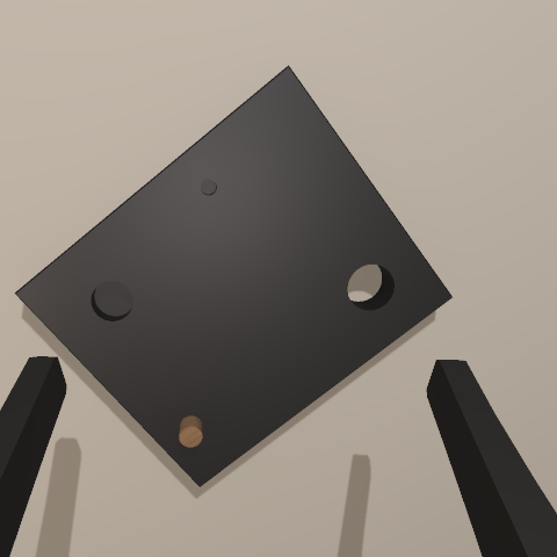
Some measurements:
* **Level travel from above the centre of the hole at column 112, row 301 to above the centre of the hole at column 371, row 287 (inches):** 3 inches
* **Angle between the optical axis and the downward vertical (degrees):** 16°
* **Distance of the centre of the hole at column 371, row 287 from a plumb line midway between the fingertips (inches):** 2 inches
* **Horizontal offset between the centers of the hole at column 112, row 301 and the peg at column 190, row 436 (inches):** 2 inches
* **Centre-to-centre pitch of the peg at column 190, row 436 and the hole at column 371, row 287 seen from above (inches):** 3 inches
